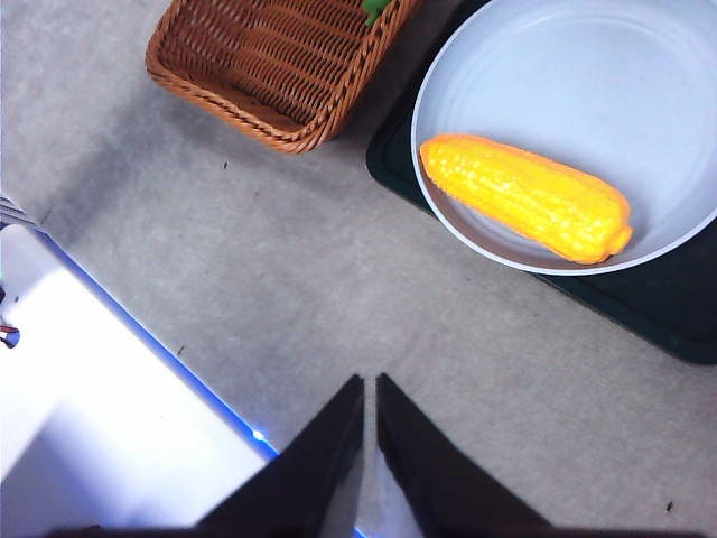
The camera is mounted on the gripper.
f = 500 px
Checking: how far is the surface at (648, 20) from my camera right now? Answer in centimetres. 32.5 centimetres
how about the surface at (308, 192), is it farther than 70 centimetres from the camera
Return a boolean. false
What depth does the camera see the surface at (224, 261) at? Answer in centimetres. 41.5 centimetres
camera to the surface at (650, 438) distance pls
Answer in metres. 0.282 metres
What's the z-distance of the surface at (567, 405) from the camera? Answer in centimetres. 30.0 centimetres
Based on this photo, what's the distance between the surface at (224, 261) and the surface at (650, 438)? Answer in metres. 0.321 metres
